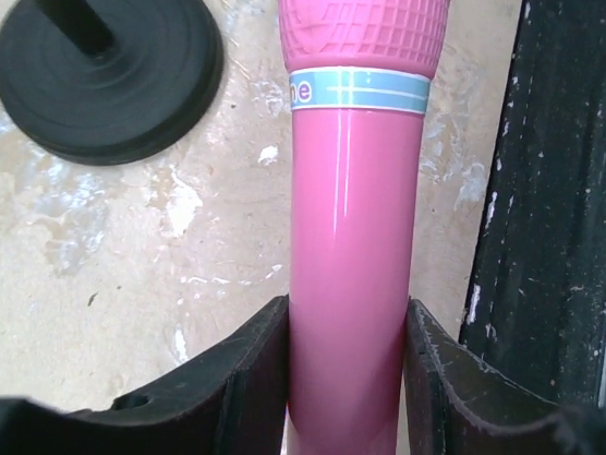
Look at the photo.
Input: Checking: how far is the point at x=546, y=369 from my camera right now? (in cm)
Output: about 18.9 centimeters
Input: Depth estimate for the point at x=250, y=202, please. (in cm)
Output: about 23.0 centimeters
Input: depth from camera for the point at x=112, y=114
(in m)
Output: about 0.237 meters
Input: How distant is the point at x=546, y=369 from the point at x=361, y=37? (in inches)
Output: about 6.4 inches
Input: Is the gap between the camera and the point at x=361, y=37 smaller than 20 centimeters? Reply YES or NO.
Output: YES
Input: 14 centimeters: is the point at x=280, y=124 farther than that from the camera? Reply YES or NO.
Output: YES
